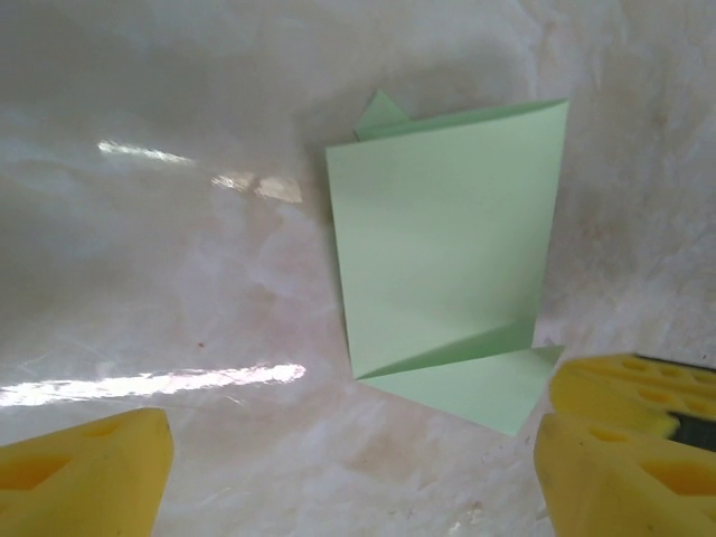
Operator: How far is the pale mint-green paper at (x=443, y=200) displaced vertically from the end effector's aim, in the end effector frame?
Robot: up: 27 mm
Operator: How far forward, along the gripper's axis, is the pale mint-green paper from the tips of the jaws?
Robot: 81 mm
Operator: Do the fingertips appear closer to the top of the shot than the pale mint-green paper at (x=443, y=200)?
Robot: no
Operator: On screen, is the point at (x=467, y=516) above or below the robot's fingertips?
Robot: below
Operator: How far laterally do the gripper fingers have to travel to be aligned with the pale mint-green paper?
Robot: right: 31 mm
